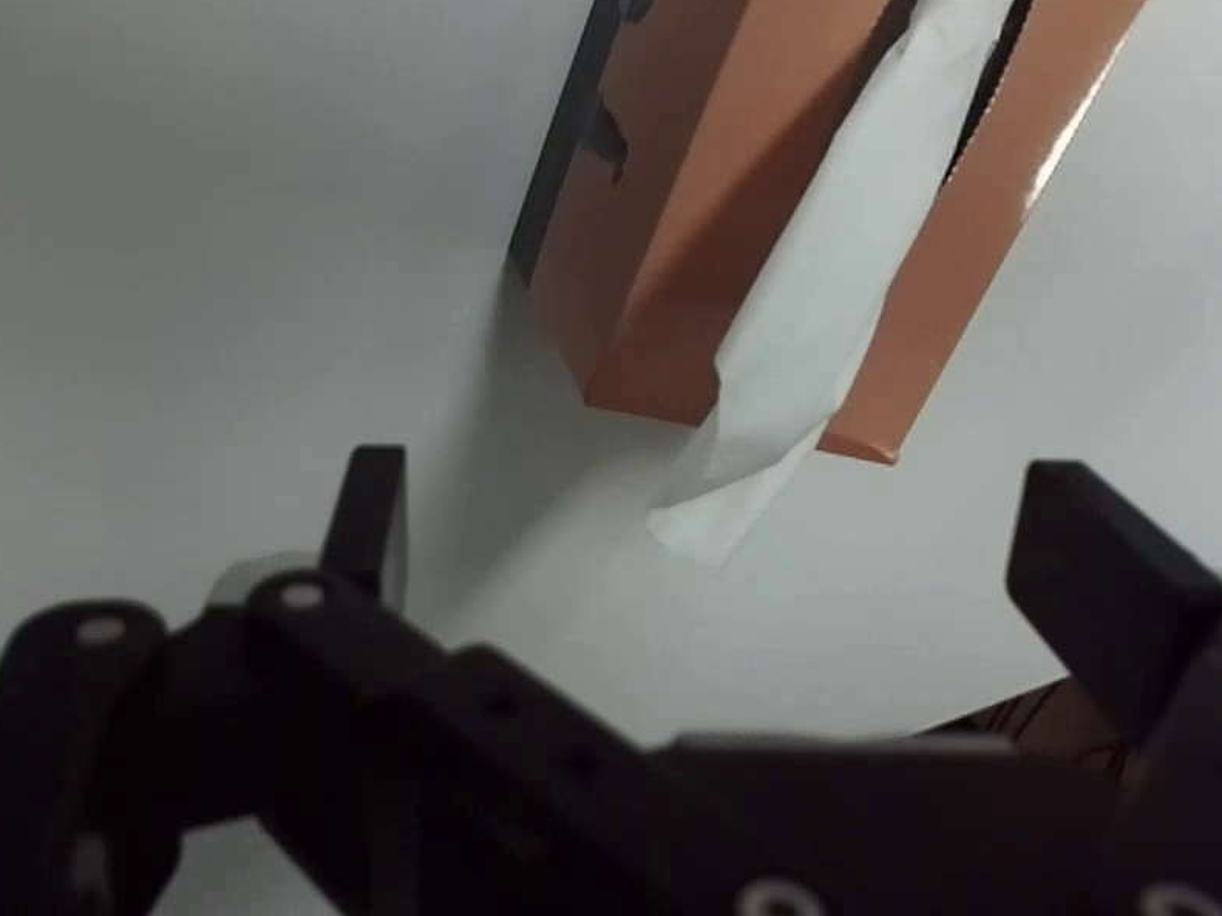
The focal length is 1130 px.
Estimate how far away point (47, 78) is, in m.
0.39
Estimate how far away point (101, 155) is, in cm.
40.2
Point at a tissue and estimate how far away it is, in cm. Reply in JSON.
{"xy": [855, 237], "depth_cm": 26.8}
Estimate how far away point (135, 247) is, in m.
0.42
